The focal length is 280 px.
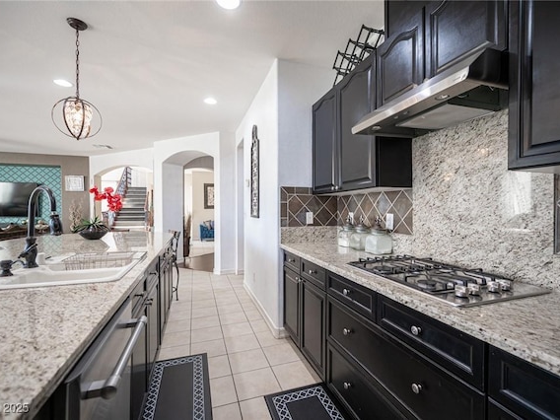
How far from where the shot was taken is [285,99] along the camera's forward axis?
2767 mm

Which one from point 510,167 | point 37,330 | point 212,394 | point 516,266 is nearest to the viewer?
point 37,330

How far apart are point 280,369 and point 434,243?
1466 mm

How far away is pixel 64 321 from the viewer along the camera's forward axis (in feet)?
2.76

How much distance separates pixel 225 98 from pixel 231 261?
9.63 feet

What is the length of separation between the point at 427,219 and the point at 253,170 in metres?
2.38

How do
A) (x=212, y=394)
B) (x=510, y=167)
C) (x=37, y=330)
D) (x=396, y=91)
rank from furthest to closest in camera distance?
(x=212, y=394) → (x=396, y=91) → (x=510, y=167) → (x=37, y=330)

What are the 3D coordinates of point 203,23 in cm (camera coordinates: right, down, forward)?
(-59, -146, 221)

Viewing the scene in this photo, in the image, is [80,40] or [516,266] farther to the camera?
[80,40]

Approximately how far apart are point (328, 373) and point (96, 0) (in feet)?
9.66

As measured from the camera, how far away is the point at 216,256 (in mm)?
5359

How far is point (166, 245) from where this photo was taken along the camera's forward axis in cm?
273

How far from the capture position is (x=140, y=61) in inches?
111

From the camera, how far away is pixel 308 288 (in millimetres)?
2094

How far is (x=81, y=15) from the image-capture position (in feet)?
6.97

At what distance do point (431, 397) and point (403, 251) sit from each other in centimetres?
113

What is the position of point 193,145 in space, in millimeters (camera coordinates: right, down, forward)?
(-1725, -1300, 5708)

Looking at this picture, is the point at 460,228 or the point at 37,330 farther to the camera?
the point at 460,228

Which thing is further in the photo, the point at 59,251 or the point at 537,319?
the point at 59,251

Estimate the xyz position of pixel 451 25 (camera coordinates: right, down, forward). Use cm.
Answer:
(76, -82, 122)

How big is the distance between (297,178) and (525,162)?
197cm

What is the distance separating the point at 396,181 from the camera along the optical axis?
190 centimetres

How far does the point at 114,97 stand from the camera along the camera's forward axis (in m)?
3.76
